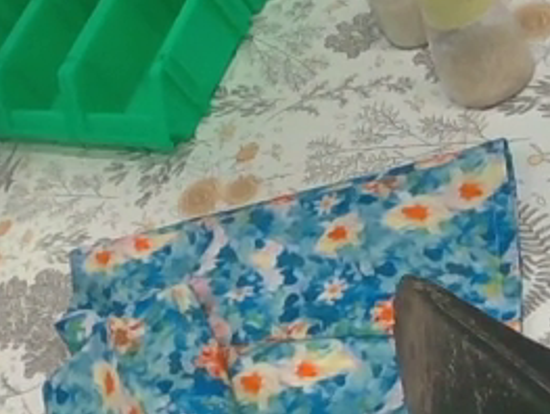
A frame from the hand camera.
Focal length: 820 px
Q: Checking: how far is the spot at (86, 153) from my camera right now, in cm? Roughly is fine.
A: ~79 cm
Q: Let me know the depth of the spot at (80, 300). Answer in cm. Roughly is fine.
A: ~67 cm
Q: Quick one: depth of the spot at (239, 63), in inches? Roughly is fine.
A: ~30 in
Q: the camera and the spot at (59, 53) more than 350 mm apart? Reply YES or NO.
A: YES
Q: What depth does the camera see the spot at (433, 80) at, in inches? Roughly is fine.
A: ~25 in
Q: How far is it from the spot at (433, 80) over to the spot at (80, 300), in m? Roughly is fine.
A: ~0.33 m
